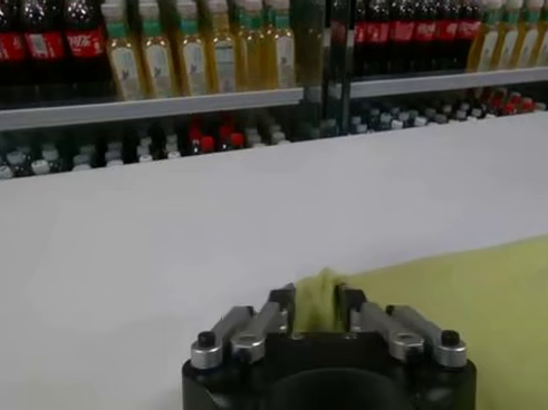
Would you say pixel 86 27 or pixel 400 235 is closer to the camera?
pixel 400 235

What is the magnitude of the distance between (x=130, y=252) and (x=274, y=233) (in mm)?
106

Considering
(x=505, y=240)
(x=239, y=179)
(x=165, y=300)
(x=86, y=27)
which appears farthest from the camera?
(x=86, y=27)

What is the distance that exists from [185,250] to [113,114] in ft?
2.179

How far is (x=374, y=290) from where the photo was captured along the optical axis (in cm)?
25.2

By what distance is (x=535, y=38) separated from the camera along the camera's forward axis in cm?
106.2

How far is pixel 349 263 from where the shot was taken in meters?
0.257

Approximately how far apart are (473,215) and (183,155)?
2.537 feet

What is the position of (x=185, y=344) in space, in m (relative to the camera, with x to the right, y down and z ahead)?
(-0.048, 0.077, 0.204)

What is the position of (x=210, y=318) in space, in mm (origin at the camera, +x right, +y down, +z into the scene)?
(-37, 67, 219)

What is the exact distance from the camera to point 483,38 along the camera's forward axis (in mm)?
1017

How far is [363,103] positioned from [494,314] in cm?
105.6

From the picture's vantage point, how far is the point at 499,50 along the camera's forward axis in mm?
1051

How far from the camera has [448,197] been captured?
13.07 inches

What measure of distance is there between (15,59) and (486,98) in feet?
4.438

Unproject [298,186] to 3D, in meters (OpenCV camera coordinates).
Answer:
(0.024, -0.017, 0.350)

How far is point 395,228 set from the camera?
29.1 cm

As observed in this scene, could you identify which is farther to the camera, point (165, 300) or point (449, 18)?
point (449, 18)

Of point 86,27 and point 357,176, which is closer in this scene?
point 357,176

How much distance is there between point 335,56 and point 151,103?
42.2cm

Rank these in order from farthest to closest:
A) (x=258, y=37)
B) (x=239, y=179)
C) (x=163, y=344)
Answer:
(x=258, y=37) > (x=239, y=179) > (x=163, y=344)

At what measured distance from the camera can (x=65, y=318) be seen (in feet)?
0.724

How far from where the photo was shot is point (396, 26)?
93.6 centimetres
